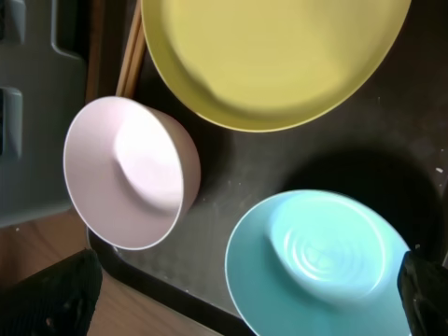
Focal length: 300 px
What's the along-axis gap between the gripper tips and the light blue bowl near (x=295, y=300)?
1. 0.15m
2. 0.22m
3. 0.10m
3

Shift the hand to face the light blue bowl: how much over and up or down?
1. 0.04m right / 0.12m down
2. 0.04m right / 0.12m up
3. 0.04m left / 0.12m up
4. 0.04m left / 0.12m down
1

Tool tip moves 0.2m along its heading. Still short of the yellow plate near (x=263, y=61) afterwards?
1. No
2. Yes
1

